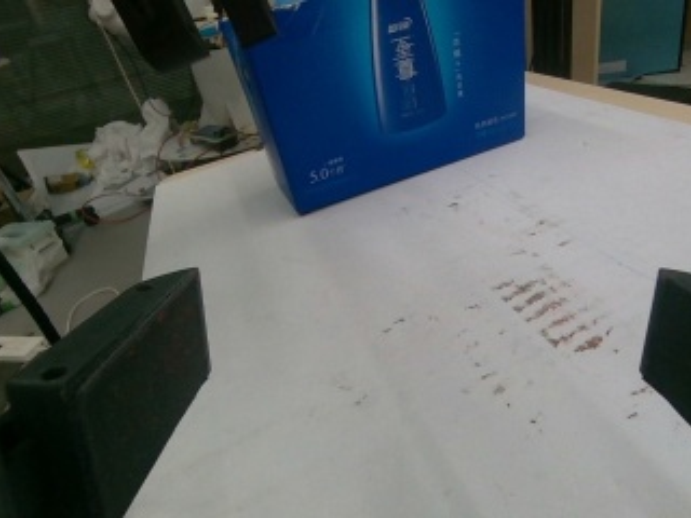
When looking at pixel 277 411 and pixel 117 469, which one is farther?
pixel 277 411

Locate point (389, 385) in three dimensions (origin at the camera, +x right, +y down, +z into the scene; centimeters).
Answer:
(2.3, 6.5, 23.9)

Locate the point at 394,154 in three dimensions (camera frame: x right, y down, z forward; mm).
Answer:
(45, -96, 429)

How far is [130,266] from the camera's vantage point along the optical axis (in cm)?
202.5

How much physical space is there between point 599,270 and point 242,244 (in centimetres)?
28.0

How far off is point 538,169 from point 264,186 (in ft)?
0.932

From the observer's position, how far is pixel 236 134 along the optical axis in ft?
9.153

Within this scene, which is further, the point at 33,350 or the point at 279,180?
the point at 33,350

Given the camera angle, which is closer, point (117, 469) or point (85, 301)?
point (117, 469)

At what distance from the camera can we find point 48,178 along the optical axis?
9.657ft

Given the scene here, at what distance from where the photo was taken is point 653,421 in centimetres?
18.7

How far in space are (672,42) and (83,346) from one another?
3.527 metres

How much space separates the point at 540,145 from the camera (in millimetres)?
446

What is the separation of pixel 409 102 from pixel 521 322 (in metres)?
0.238

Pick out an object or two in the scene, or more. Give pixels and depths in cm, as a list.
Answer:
- blue box [398,98]: 40.5 cm

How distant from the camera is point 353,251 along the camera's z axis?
36.1cm

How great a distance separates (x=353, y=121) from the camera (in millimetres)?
403

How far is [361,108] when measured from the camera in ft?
1.313
